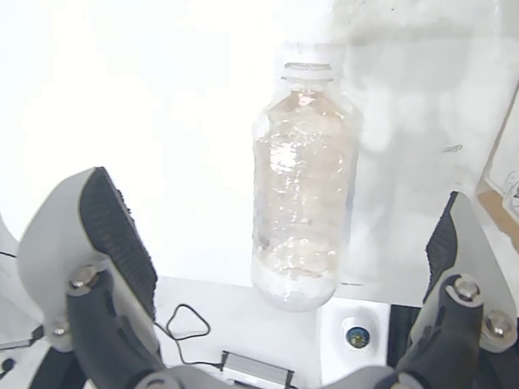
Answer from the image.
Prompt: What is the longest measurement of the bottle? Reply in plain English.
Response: The span of the bottle along its longest direction is 17.2 cm.

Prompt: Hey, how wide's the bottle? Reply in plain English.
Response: Measured across, the bottle comes to 6.5 cm.

